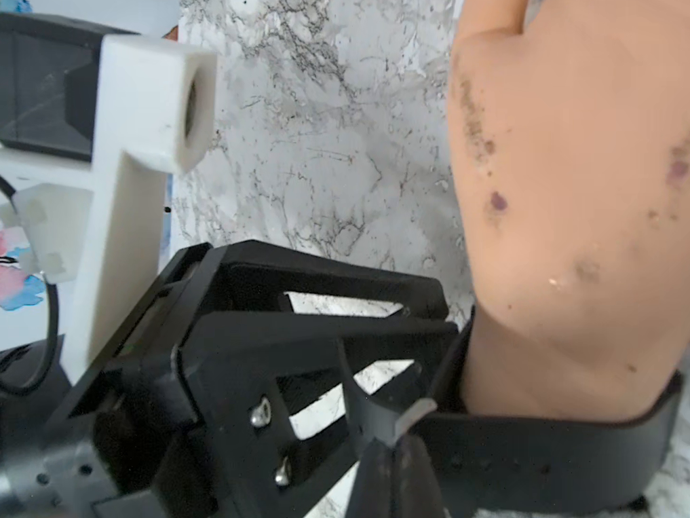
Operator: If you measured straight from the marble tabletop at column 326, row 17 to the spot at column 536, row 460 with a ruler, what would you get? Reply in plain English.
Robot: roughly 23.4 centimetres
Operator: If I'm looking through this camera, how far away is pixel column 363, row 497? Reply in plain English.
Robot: I'd say 8.2 centimetres.
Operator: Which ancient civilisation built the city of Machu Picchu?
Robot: The Inca
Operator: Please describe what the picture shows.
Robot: A black gripper reaches towards a dark band around a skin-coloured, hand-like form with dark blemishes, above a white and grey marbled surface.
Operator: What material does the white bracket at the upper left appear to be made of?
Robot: White plastic
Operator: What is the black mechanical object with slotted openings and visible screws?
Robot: It is a robotic gripper.
